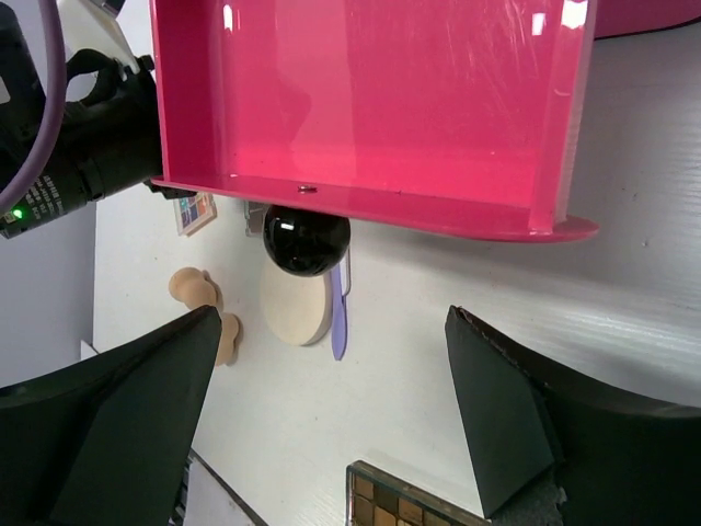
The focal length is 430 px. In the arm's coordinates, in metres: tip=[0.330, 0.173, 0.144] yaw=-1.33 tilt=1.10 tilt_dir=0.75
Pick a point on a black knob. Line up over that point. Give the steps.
Black knob: pixel (305, 241)
Where the gripper would land: (497, 299)
Gap right in the image: about -0.003 m
Gap up in the image: about 0.025 m
Image right, in the arm's axes = (cos(yaw), sin(yaw)) = (cos(-1.33), sin(-1.33)) = (0.238, -0.971)
Image up, in the arm's axes = (-sin(yaw), cos(yaw)) = (0.971, 0.238)
Move = gap right * image right + gap up * image up = -0.003 * (0.238, -0.971) + 0.025 * (0.971, 0.238) = (0.024, 0.009) m
Goal = tip + move = (0.330, 0.173) + (0.024, 0.009) = (0.354, 0.182) m
Distance to move = sqrt(0.024^2 + 0.009^2) = 0.026 m
Lined up already (within 0.02 m)? 0.026 >= 0.02, so no
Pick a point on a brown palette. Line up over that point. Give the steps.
Brown palette: pixel (380, 499)
Where the gripper would land: (497, 299)
Gap right in the image: about -0.085 m
Gap up in the image: about -0.146 m
Image right, in the arm's axes = (cos(yaw), sin(yaw)) = (cos(-1.33), sin(-1.33)) = (0.238, -0.971)
Image up, in the arm's axes = (-sin(yaw), cos(yaw)) = (0.971, 0.238)
Move = gap right * image right + gap up * image up = -0.085 * (0.238, -0.971) + (-0.146) * (0.971, 0.238) = (-0.162, 0.048) m
Goal = tip + move = (0.330, 0.173) + (-0.162, 0.048) = (0.168, 0.221) m
Distance to move = sqrt((-0.162)^2 + 0.048^2) = 0.169 m
Lined up already (within 0.02 m)? 0.169 >= 0.02, so no
